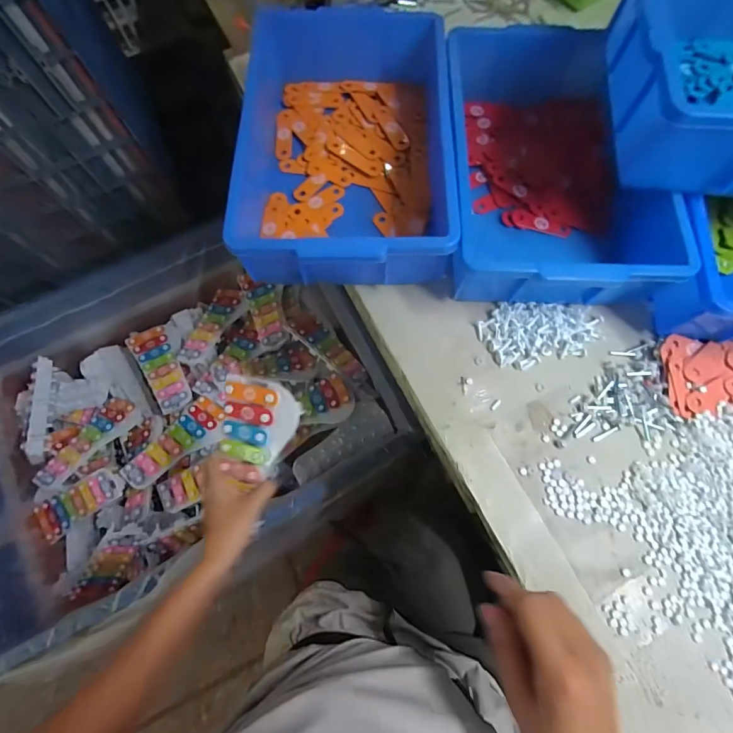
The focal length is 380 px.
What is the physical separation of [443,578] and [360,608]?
0.102m

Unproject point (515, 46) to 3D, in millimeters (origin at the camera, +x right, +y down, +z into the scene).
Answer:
(203, -436, 512)

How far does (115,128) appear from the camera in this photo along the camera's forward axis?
71.4 centimetres

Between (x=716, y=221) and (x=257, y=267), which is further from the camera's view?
(x=716, y=221)

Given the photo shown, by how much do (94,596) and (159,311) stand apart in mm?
655

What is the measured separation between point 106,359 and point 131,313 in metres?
0.144

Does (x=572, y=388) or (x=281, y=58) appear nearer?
(x=572, y=388)

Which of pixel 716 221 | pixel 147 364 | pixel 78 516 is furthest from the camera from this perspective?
pixel 147 364

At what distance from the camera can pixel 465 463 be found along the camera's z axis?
1.343 feet

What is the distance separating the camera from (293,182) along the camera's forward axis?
1.756 ft

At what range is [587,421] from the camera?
0.426 meters

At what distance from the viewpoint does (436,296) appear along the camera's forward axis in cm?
47.2

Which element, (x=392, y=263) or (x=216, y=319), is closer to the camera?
(x=392, y=263)

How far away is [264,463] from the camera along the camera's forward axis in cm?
50.6

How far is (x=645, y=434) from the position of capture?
423 mm

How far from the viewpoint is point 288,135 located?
1.781 ft

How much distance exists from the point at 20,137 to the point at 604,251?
0.968 m

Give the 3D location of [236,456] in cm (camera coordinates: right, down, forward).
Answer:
(-18.2, 12.7, 52.6)

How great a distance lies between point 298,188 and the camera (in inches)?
20.26

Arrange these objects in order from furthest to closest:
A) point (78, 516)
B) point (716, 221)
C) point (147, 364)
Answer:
point (147, 364) → point (78, 516) → point (716, 221)

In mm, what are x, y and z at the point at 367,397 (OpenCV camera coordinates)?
(2, 76, 910)

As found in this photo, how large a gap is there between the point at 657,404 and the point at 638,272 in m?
0.158

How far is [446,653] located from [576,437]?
0.921ft
